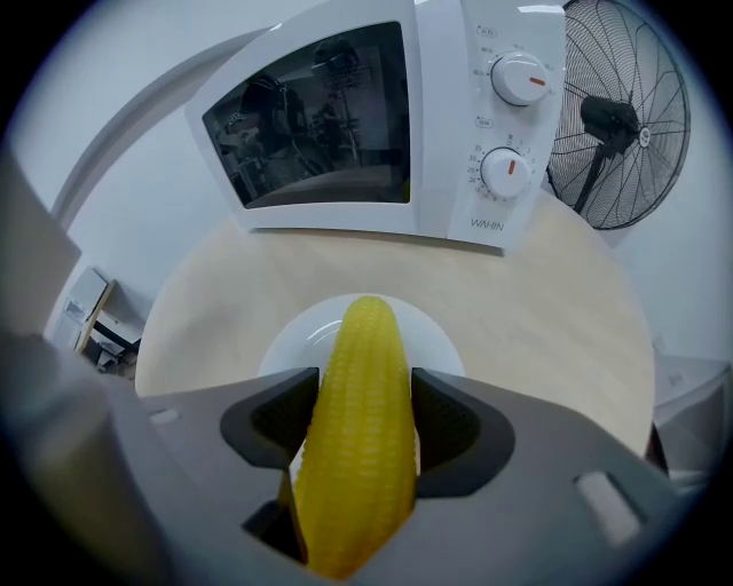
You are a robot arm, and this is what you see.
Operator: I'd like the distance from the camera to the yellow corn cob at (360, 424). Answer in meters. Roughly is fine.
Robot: 0.06
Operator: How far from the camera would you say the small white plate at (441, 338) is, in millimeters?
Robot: 129
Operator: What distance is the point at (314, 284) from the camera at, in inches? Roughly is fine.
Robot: 8
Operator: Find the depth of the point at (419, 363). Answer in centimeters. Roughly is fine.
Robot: 12
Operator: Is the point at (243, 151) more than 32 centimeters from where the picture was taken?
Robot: no
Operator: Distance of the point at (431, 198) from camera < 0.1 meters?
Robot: no
